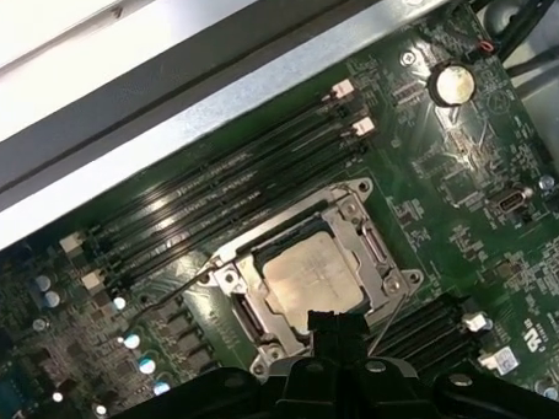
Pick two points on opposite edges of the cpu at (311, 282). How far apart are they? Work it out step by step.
Actual span ≈ 4.5 cm
Edge pixels: (269, 305), (346, 264)
Span in the image = √((346 - 269)² + (305 - 264)²) = 87 px
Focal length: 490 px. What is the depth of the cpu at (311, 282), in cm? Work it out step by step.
Depth = focal length · actual span / span in the image = 490 · 4.5 / 87 = 25.3 cm
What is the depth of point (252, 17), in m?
0.100
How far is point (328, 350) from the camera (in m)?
0.129
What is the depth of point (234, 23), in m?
0.099
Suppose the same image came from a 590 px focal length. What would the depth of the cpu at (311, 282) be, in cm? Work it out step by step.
Depth = focal length · actual span / span in the image = 590 · 4.5 / 87 = 30.5 cm
